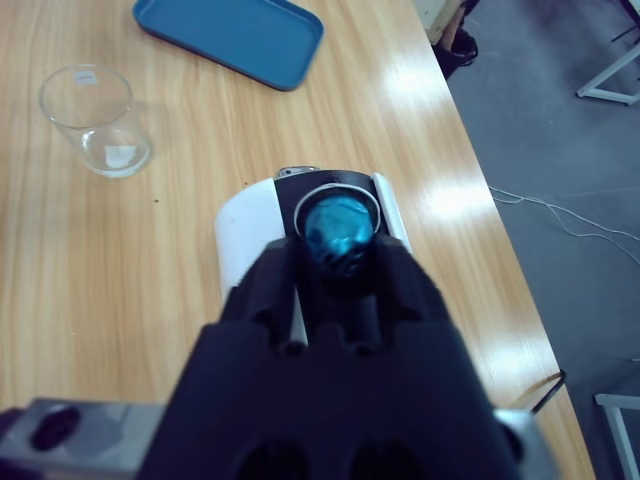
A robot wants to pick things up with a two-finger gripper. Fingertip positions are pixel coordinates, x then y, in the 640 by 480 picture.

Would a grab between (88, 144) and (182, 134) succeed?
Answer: No

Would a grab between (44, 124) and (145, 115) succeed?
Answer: Yes

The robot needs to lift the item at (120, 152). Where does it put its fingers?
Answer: [[49, 134], [145, 104]]

